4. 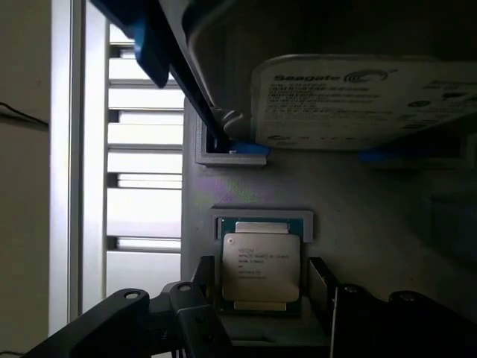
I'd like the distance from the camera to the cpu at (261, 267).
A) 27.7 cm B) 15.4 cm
B

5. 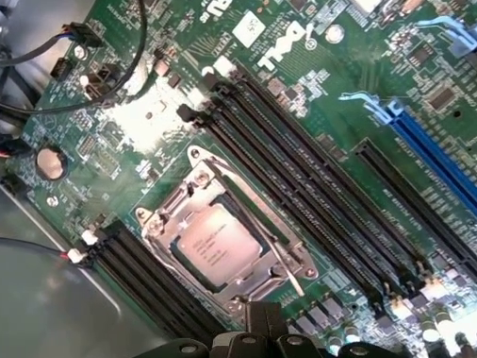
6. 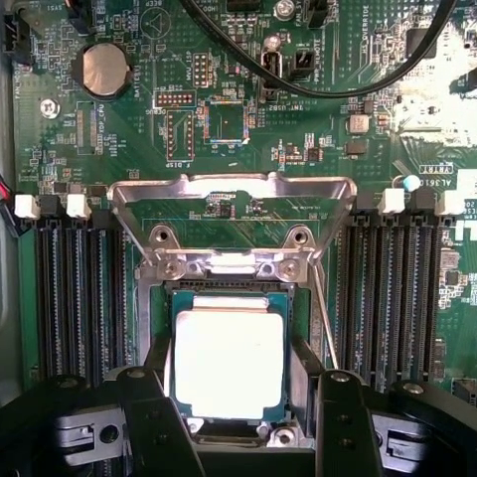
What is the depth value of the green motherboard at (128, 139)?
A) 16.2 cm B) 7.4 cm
A

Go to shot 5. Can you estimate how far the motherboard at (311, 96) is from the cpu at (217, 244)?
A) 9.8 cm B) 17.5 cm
A

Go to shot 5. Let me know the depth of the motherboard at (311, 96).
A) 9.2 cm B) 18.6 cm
B

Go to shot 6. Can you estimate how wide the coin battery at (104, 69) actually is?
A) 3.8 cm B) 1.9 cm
B

